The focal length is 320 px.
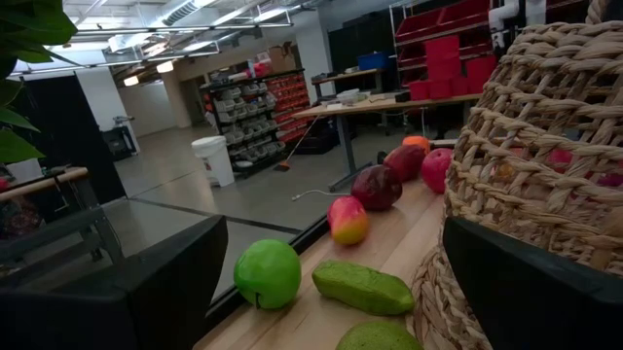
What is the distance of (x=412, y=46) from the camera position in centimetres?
393.9

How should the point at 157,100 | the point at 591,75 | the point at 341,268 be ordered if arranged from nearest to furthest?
1. the point at 591,75
2. the point at 341,268
3. the point at 157,100

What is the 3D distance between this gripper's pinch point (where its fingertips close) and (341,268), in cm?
27.0

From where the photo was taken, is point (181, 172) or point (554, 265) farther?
point (181, 172)

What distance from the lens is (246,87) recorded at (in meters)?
4.248

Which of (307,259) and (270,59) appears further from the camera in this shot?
(270,59)

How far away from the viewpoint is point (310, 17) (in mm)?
5370

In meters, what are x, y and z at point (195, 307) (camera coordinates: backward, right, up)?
(-0.083, -0.032, -0.035)

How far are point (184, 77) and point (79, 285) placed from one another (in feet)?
20.977

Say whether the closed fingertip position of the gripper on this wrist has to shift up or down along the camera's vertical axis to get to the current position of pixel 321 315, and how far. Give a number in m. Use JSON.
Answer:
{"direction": "down", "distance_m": 0.136}

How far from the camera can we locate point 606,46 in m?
0.168

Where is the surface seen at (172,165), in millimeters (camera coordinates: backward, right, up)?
(-4947, -2226, 190)

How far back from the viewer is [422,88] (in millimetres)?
2263

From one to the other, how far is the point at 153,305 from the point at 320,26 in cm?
585.4

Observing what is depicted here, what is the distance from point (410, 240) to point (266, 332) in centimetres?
23.8

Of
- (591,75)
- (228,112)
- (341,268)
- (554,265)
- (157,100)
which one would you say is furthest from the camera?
(157,100)

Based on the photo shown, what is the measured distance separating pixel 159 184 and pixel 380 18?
12.834 ft

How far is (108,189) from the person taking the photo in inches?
150.13

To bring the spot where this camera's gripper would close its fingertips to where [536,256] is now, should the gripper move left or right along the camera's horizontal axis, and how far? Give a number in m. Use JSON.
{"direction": "right", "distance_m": 0.043}

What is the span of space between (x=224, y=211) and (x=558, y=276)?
3184mm

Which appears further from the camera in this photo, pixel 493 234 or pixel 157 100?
pixel 157 100

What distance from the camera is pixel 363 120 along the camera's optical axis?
191.82 inches

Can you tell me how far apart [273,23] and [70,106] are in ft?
11.308

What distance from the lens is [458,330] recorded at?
23.8 cm

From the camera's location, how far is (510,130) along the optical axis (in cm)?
19.1

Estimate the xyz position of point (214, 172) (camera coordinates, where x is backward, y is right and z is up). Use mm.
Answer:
(-3764, -1188, 63)

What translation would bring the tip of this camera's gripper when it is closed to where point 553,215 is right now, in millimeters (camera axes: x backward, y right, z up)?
(-51, 113, 0)
